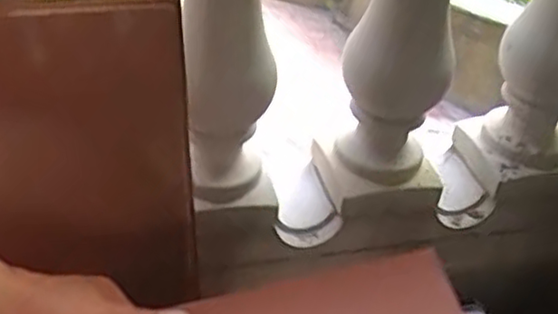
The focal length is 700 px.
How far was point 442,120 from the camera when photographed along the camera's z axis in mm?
1560

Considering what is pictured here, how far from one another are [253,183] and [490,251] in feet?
1.065

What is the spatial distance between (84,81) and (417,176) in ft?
1.308

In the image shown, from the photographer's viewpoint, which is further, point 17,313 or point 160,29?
point 160,29

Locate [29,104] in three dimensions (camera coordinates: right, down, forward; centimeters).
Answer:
(-21.8, -4.6, 60.0)

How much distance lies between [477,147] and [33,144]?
570 mm

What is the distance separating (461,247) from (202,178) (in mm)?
351

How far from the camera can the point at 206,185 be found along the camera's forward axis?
29.84 inches

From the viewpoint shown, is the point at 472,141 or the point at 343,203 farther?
the point at 472,141

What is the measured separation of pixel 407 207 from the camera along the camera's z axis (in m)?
0.818

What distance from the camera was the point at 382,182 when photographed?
0.814m

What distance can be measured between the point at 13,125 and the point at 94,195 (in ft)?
0.323

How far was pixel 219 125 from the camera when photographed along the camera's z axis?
29.35 inches

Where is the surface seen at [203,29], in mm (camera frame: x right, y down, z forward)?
(-77, -130, 701)

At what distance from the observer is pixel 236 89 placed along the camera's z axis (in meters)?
0.735

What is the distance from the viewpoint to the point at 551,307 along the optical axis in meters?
0.904

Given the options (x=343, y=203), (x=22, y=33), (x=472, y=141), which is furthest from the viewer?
(x=472, y=141)

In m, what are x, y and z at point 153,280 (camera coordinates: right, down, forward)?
(-0.122, 0.120, 0.674)

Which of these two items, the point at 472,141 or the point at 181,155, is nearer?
the point at 181,155

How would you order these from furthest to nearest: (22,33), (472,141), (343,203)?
(472,141) > (343,203) > (22,33)

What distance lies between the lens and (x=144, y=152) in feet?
2.121

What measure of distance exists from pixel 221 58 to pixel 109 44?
0.502ft

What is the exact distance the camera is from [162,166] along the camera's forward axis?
660 millimetres
